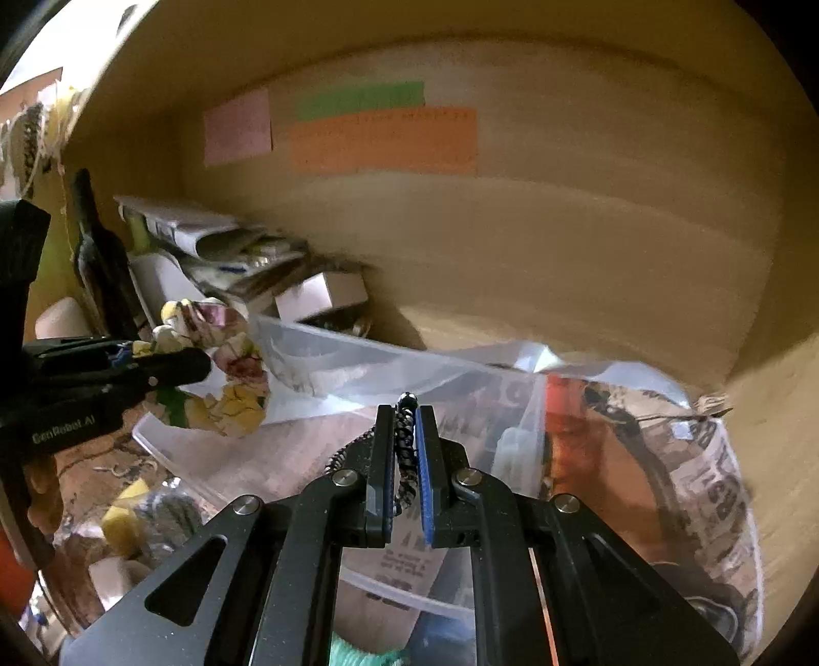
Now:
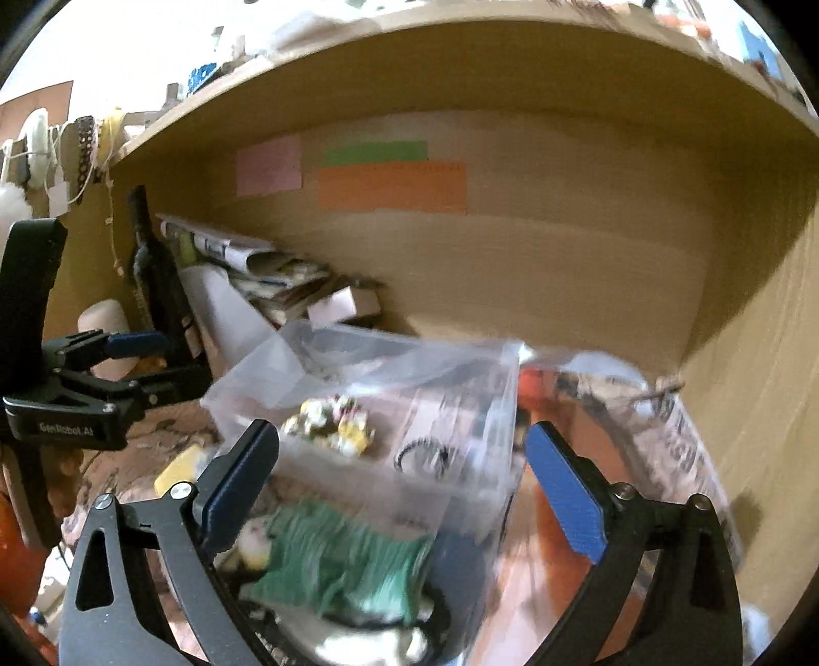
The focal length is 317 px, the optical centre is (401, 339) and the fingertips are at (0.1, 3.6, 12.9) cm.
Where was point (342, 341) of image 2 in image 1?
[315, 343]
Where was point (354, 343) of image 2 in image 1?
[330, 346]
